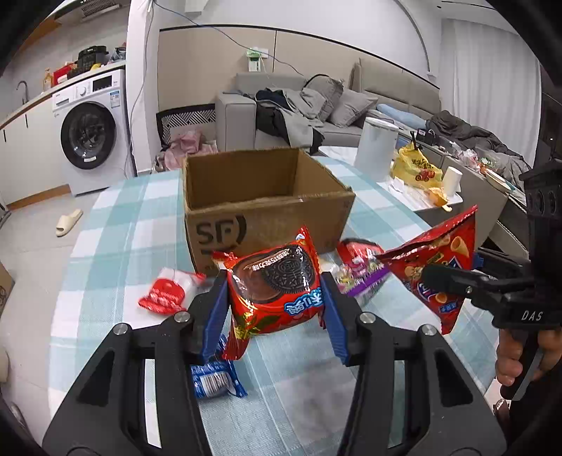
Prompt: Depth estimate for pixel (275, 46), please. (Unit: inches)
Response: ~74.2 inches.

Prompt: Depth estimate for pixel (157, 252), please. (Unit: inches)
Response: ~14.2 inches.

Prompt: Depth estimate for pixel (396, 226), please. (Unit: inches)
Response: ~19.2 inches.

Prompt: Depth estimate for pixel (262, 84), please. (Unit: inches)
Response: ~78.9 inches.

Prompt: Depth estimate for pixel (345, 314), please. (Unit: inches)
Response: ~3.1 inches.

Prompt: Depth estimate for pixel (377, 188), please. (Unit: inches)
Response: ~25.4 inches.

